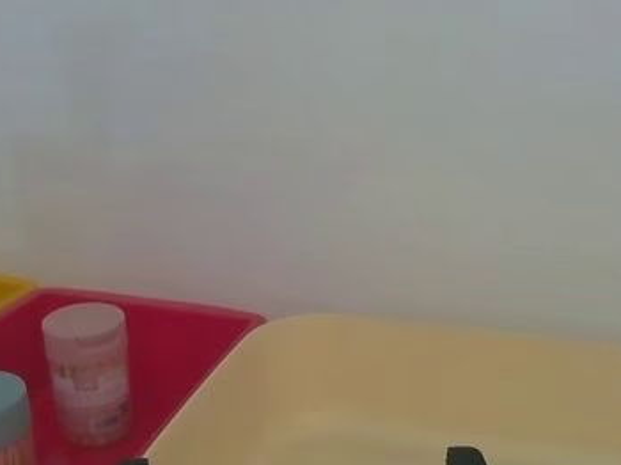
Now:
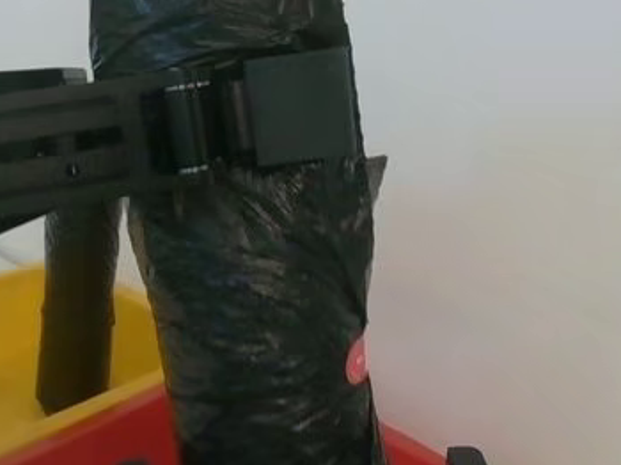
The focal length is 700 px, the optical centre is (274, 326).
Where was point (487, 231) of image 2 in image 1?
[221, 118]
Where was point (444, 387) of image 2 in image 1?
[231, 261]
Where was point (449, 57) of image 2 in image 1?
out of view
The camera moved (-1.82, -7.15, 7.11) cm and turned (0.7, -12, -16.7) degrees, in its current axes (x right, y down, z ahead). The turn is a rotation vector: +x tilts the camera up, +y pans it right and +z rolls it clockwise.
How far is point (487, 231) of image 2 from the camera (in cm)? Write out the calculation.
Match in image 1: (221, 118)
Lens distortion: small
With the camera's turn undone = (221, 118) rotated by (-0.7, 12, 16.7) degrees = (428, 139)
Parallax in y = 139 - 231 = -92 px
Pixels from centre = 139 - 326 = -187 px
Depth = (focal length * move down - pixels from centre * move ahead) / parallax = (700 * (-7.15) - (-187) * 7.11) / (-92) = (-5005 - (-1329.57)) / (-92) = -3675.43 / (-92) = 40.0 cm
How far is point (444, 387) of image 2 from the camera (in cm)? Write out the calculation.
Match in image 1: (231, 261)
Lens distortion: small
With the camera's turn undone = (231, 261) rotated by (-0.7, 12, 16.7) degrees = (396, 281)
Parallax in y = 281 - 387 = -106 px
Pixels from centre = 281 - 326 = -45 px
Depth = (focal length * move down - pixels from centre * move ahead) / parallax = (700 * (-7.15) - (-45) * 7.11) / (-106) = (-5005 - (-319.95)) / (-106) = -4685.05 / (-106) = 44.2 cm
